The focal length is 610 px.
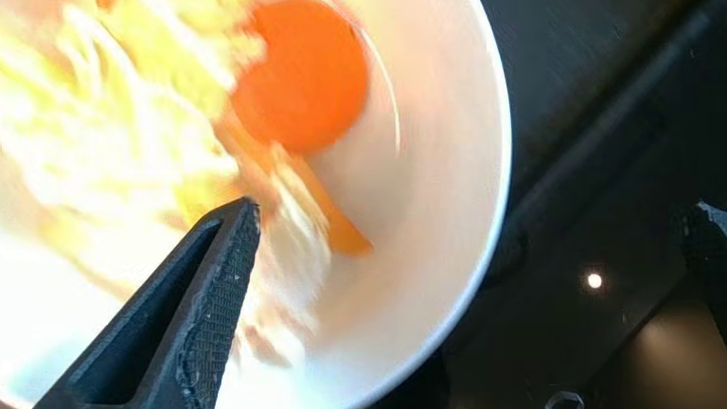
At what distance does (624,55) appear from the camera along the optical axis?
0.509 ft

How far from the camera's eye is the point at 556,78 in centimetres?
15.5

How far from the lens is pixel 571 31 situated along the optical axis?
0.154 metres

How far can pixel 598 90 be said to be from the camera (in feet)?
0.514

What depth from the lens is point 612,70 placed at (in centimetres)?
15.6

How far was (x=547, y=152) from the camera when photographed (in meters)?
0.160
